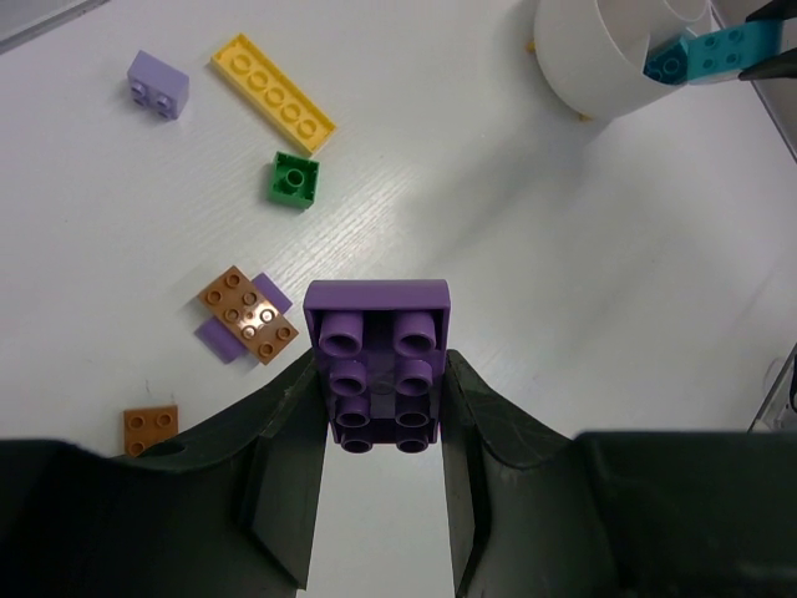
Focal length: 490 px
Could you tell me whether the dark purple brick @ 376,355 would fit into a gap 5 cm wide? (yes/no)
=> Yes
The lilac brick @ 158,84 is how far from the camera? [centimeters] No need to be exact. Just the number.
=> 31
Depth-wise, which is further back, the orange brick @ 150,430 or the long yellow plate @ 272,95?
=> long yellow plate
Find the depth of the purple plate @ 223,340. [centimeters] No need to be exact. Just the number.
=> 33
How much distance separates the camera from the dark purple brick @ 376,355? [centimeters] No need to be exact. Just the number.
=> 11
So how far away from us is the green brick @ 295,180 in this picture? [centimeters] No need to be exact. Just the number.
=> 36
